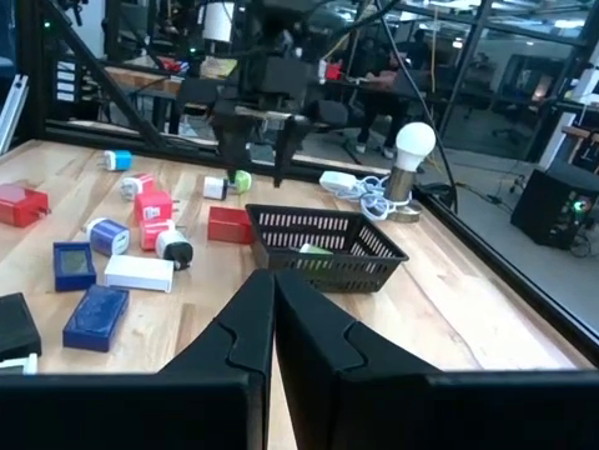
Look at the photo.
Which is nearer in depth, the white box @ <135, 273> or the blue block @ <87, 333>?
blue block
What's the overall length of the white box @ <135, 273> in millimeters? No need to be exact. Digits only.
60
